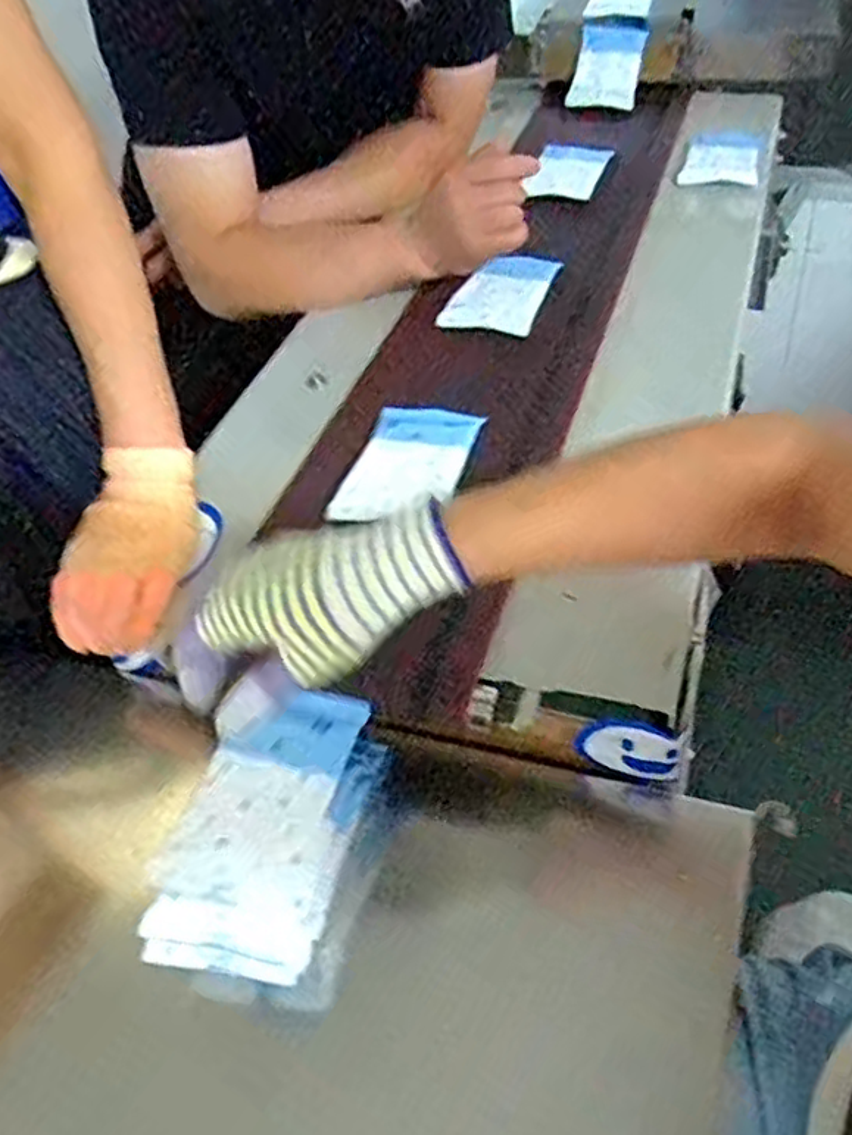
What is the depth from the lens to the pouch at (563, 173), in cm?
97.6
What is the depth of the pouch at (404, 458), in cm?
65.1
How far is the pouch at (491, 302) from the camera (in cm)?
81.6
